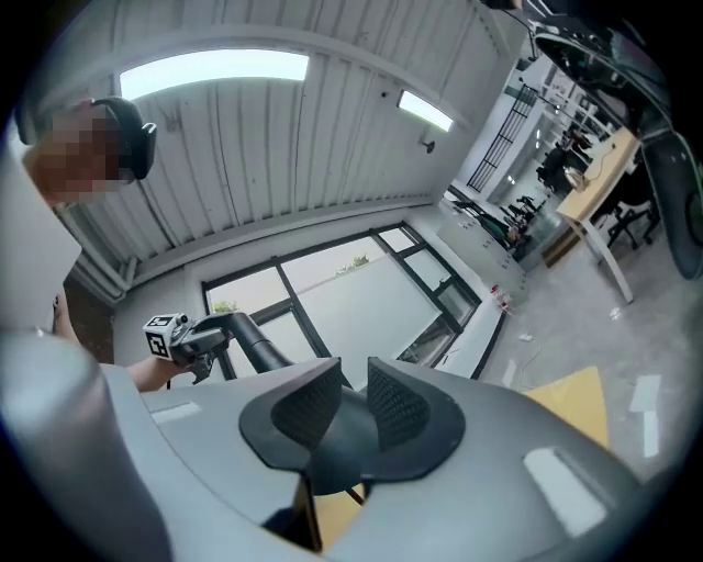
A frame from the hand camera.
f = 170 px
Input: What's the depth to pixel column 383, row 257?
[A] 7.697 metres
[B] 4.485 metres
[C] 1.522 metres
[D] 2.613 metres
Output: D
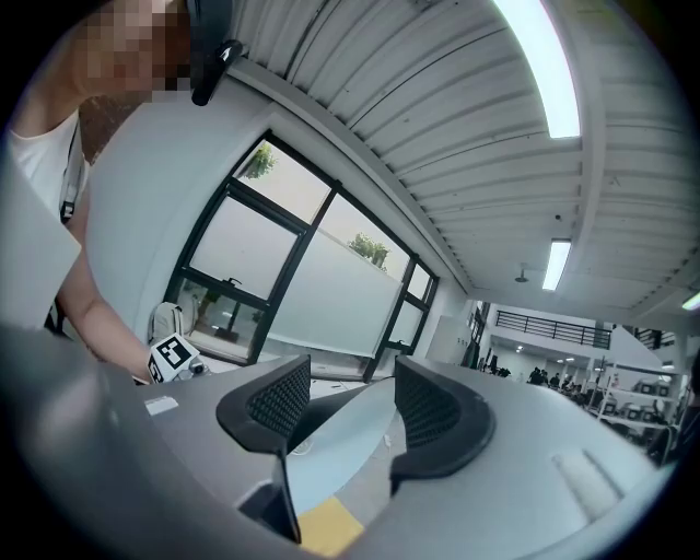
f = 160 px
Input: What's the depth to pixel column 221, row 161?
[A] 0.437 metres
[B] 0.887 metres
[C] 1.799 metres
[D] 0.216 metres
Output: B
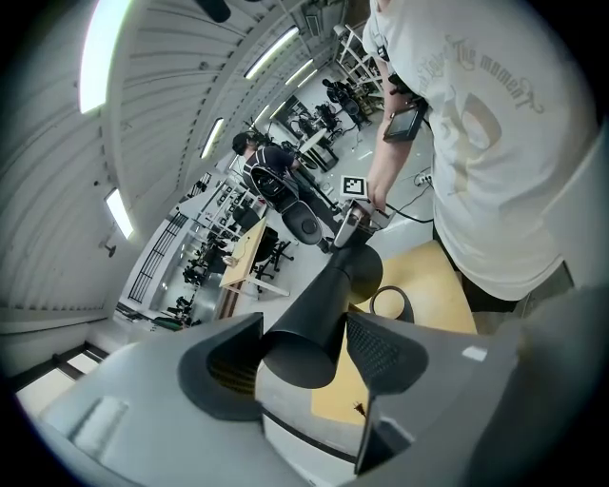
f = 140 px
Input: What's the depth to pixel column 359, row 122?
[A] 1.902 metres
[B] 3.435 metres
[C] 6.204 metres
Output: B
